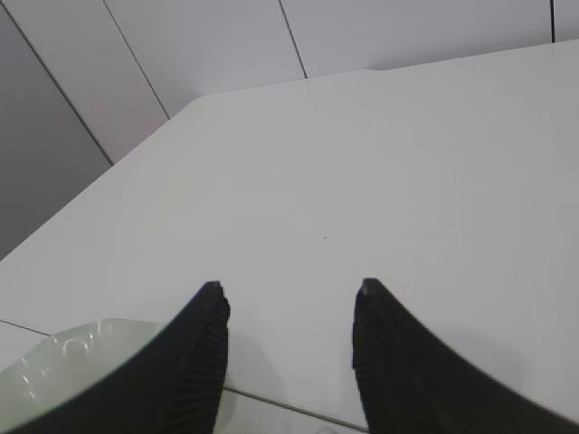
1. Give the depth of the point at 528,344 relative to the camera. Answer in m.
0.280 m
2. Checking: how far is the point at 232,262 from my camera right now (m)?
0.458 m
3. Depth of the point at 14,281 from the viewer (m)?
0.600 m
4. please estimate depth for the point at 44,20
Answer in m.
1.055 m
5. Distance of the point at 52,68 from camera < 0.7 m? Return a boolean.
false
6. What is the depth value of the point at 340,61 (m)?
0.787 m
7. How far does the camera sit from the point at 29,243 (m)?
0.684 m
